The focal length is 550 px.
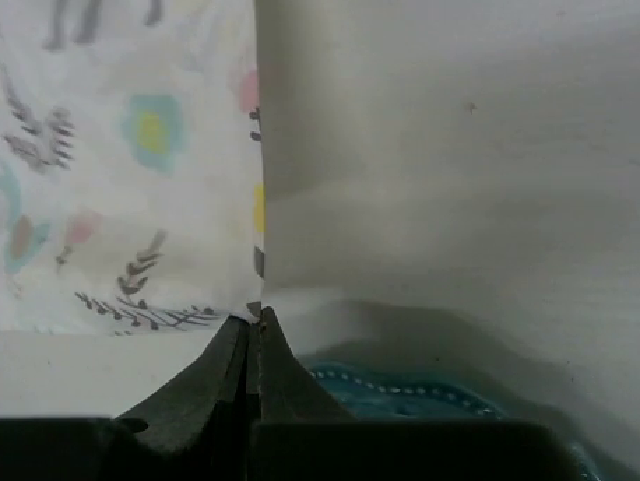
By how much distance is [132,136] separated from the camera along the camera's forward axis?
0.205m

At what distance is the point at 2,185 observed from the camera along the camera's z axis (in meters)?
0.251

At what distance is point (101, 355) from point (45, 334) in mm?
52

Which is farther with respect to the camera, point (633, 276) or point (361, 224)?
point (361, 224)

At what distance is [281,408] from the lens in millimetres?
81

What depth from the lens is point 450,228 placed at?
0.176 meters

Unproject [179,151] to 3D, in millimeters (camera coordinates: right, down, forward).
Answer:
(-51, -32, 197)

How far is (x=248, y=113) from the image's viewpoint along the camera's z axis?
182mm

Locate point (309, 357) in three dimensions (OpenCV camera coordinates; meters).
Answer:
(-0.005, 0.048, 0.228)

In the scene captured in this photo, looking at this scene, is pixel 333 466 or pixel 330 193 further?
pixel 330 193

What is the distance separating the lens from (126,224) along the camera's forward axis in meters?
0.218

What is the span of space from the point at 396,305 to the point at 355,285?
0.053ft

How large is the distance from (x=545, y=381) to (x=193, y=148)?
0.141 meters

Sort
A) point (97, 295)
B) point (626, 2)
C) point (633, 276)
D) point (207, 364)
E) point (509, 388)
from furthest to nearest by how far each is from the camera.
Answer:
point (97, 295), point (509, 388), point (633, 276), point (626, 2), point (207, 364)

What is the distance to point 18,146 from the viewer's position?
0.236 m

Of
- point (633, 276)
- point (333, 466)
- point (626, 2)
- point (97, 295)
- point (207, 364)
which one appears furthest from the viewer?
point (97, 295)

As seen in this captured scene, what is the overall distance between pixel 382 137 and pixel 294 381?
4.00 inches

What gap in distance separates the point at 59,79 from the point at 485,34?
160mm

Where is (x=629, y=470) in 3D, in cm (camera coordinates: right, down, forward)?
(9.8, 7.3, 18.1)

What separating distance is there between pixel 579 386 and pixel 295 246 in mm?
104

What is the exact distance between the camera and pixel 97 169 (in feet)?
0.718

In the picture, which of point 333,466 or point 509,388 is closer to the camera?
point 333,466

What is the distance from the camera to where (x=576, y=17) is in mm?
139
